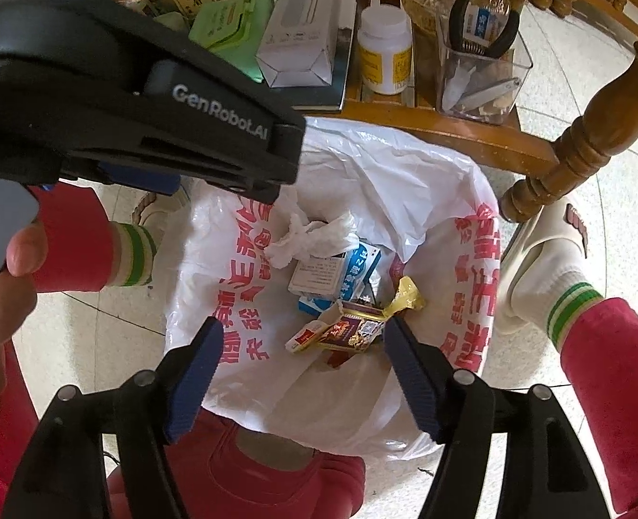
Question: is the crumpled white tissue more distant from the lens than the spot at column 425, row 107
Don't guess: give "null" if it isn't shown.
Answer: yes

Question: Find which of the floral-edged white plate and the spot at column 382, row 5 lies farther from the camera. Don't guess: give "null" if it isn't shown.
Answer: null

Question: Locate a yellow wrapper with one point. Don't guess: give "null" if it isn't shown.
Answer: column 409, row 299

